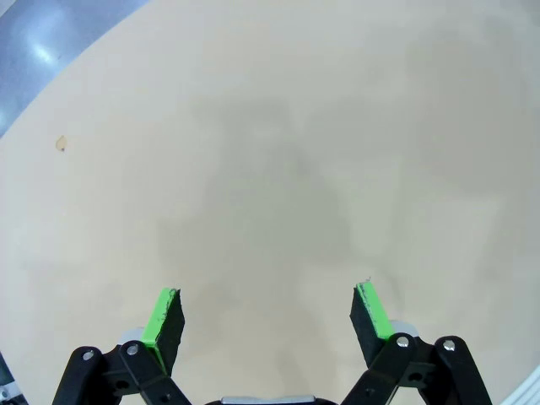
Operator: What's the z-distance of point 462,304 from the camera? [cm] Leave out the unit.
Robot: 22.3
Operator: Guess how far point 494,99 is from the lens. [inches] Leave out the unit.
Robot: 9.5
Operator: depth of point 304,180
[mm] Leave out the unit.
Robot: 247
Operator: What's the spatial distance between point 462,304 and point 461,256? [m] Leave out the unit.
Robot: 0.043
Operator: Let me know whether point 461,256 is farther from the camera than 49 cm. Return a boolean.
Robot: False
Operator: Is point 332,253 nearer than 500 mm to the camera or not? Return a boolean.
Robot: True
